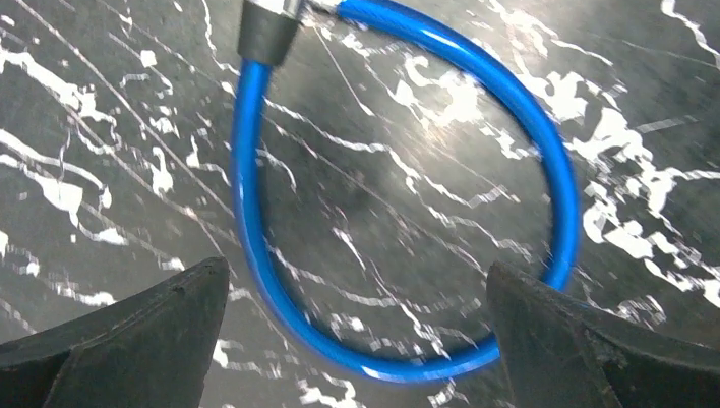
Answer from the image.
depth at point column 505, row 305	13cm
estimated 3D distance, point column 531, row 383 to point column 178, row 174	18cm
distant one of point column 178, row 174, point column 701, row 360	point column 178, row 174
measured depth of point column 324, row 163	22cm
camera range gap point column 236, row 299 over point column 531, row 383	13cm
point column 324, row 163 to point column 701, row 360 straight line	18cm
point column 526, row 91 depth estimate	21cm
